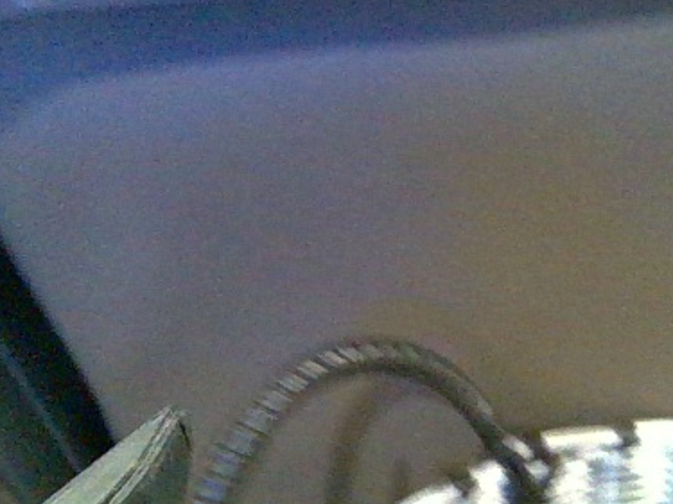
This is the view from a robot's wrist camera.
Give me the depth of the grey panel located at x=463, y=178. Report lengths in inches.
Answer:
Looks like 9.5 in.
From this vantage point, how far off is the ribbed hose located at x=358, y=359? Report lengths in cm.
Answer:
Approximately 23.0 cm.
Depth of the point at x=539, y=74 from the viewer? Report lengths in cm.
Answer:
Maybe 21.8 cm.
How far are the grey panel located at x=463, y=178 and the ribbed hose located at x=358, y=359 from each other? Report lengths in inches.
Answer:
Just about 2.8 in.
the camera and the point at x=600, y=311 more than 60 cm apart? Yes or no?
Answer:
No.
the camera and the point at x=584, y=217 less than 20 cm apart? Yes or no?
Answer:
No.
